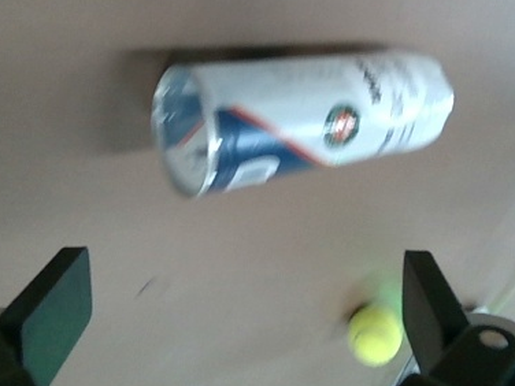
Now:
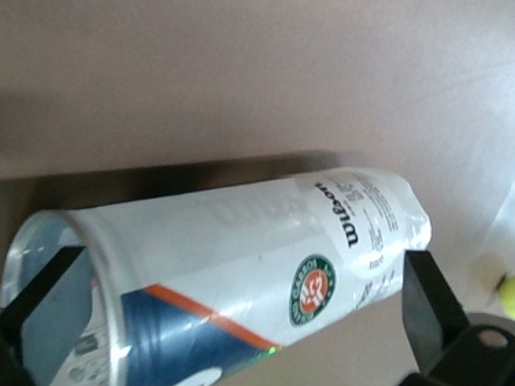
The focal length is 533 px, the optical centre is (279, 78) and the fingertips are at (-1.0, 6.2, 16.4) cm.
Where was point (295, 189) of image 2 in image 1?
[337, 62]
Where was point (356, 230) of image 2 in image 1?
[380, 92]
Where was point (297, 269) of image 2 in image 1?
[329, 110]
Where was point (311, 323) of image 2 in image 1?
[342, 148]
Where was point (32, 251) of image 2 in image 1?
[169, 93]
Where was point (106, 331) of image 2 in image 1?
[207, 134]
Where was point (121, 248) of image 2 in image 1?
[216, 84]
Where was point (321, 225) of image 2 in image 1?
[351, 85]
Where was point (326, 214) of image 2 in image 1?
[357, 79]
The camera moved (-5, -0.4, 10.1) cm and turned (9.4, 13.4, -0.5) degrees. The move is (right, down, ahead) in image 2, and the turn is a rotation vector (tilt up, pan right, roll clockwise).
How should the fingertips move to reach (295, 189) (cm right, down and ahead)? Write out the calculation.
Match in image 1: (337, 62)
Lens distortion: small
Corrected for the turn = (337, 62) rotated by (-9.4, -13.4, 0.5) degrees = (211, 150)
Disparity in x = 211 − 295 = -84 px
Pixels from centre = 211 − 279 = -68 px
Depth = (focal length × move right − pixels from centre × move ahead) ÷ disparity = (533 × (-5) − (-68) × 10.1) ÷ (-84) = (-2665 − (-686.8)) ÷ (-84) = -1978.2 ÷ (-84) = 23.6 cm
Right of the camera = (x − centre x) × depth ÷ focal length = (295 − 279) × 23.6 ÷ 533 = 0.7 cm
Down from the camera = (y − centre y) × depth ÷ focal length = (189 − 78) × 23.6 ÷ 533 = 4.9 cm
Offset = (right, down, depth) − fingertips = (0.7, 4.9, 23.6) − (-1.0, 6.2, 16.4) = (1.7, -1.3, 7.2) cm
Between the fingers? no
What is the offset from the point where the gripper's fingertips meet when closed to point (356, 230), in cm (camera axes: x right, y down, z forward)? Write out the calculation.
Match in image 1: (380, 92)
Lens distortion: small
Corrected for the turn = (380, 92) rotated by (-9.4, -13.4, 0.5) degrees = (254, 180)
Disparity in x = 254 − 356 = -102 px
Pixels from centre = 254 − 279 = -25 px
Depth = (focal length × move right − pixels from centre × move ahead) ÷ disparity = (533 × (-5) − (-25) × 10.1) ÷ (-102) = (-2665 − (-252.5)) ÷ (-102) = -2412.5 ÷ (-102) = 23.7 cm
Right of the camera = (x − centre x) × depth ÷ focal length = (356 − 279) × 23.7 ÷ 533 = 3.4 cm
Down from the camera = (y − centre y) × depth ÷ focal length = (230 − 78) × 23.7 ÷ 533 = 6.8 cm
Offset = (right, down, depth) − fingertips = (3.4, 6.8, 23.7) − (-1.0, 6.2, 16.4) = (4.4, 0.6, 7.3) cm
Between the fingers? no
